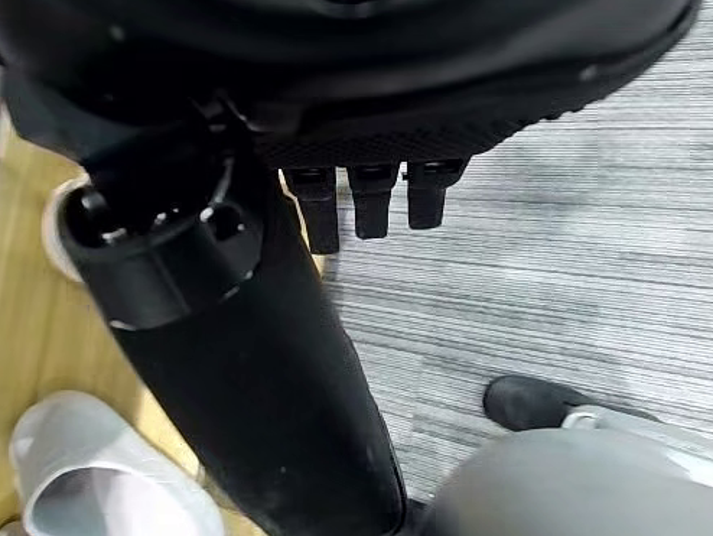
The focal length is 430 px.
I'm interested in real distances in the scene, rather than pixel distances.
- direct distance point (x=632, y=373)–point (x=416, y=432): 10.0 inches
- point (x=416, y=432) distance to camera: 22.3 inches
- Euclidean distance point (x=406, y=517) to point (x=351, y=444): 1.5 inches
